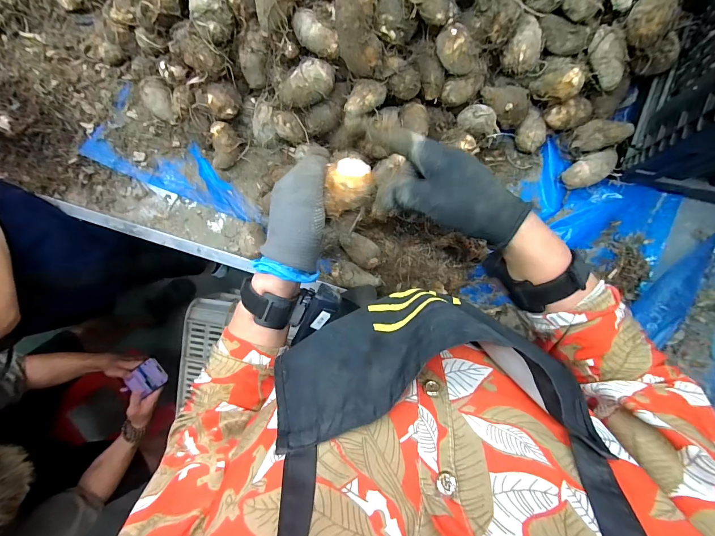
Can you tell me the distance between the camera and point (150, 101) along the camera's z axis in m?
0.497

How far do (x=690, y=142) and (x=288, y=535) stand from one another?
0.467 meters

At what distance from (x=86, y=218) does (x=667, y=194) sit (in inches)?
34.80

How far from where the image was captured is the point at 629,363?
0.273 m

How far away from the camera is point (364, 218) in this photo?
18.85 inches

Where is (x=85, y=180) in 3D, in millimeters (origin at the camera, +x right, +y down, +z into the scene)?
(-457, -147, 547)

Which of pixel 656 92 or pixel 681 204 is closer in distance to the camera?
pixel 656 92

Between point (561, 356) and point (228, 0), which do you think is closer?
point (561, 356)

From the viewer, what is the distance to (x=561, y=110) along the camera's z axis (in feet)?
1.402

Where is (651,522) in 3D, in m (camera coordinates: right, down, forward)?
(0.149, 0.129, 0.165)

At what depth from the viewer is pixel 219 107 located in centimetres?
45.1

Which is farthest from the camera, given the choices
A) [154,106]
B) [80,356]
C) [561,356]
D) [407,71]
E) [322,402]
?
[80,356]

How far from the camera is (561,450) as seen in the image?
7.89 inches

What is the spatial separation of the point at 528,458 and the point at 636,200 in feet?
1.457

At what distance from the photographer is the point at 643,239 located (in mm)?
467

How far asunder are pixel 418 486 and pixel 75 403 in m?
1.901

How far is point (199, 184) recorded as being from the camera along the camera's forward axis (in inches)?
20.84

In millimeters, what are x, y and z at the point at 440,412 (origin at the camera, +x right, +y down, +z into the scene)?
(56, 98, 220)

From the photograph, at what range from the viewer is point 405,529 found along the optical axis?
0.168m

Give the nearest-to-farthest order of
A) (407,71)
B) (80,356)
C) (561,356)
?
(561,356)
(407,71)
(80,356)

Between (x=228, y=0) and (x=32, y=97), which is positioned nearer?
(x=228, y=0)

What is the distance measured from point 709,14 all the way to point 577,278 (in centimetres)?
37.1

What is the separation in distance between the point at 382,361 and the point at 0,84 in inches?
29.20
